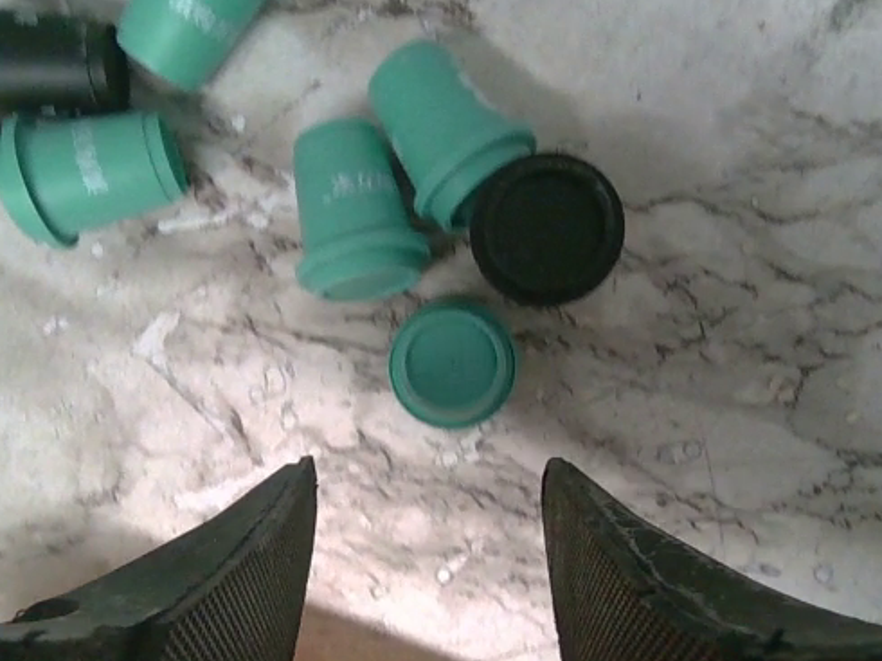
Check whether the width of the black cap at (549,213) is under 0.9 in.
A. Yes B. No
B

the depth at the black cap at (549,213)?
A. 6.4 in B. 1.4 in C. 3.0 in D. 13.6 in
A

